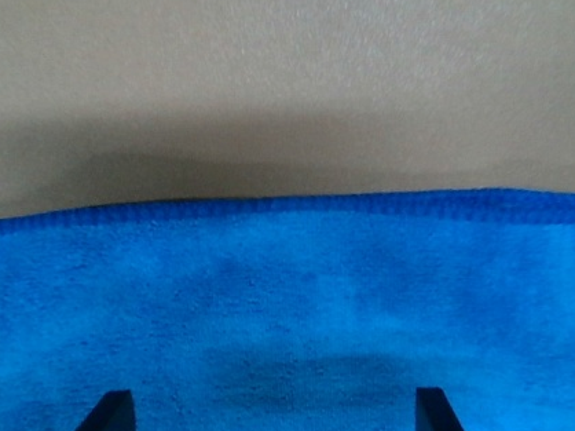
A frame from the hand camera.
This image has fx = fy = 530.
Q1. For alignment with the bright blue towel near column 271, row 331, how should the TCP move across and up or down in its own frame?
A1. Shift 0.1 centimeters to the left and 2.1 centimeters up.

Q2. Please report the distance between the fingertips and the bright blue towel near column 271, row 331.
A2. The bright blue towel near column 271, row 331 is 2.2 centimeters away.

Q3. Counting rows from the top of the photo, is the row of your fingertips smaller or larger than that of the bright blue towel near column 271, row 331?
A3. The row number is larger for the fingertips.

